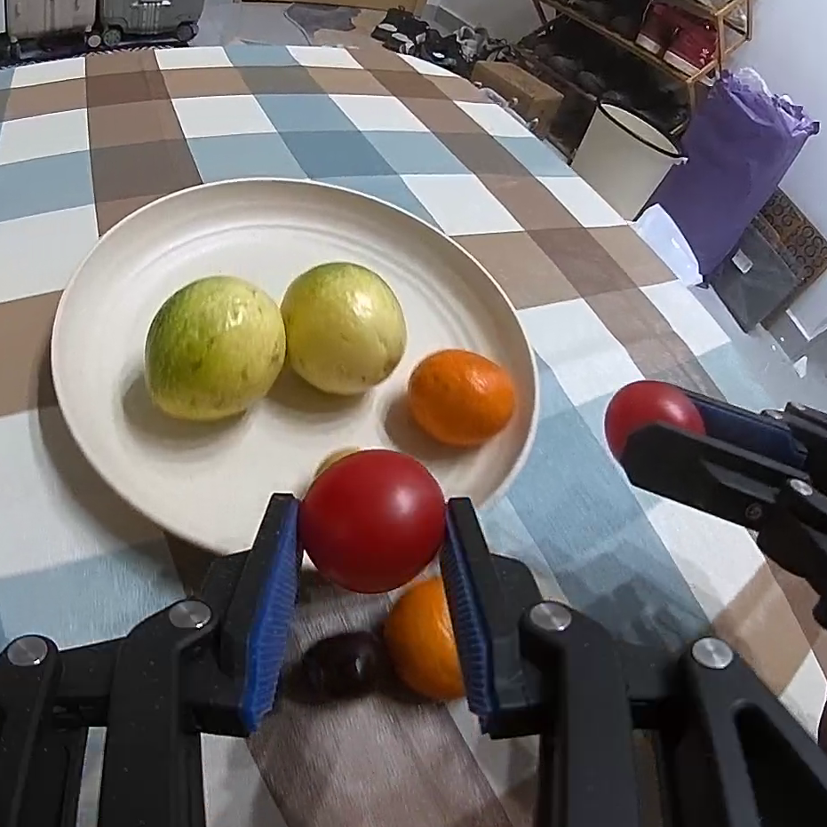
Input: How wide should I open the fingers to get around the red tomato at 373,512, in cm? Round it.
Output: approximately 3 cm
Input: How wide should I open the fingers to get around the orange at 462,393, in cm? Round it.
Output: approximately 4 cm
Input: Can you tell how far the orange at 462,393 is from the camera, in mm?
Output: approximately 195 mm
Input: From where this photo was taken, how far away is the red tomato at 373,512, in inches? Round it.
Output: approximately 4 in
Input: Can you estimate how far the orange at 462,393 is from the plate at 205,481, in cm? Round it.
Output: approximately 10 cm
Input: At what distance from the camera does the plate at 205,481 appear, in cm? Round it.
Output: approximately 18 cm
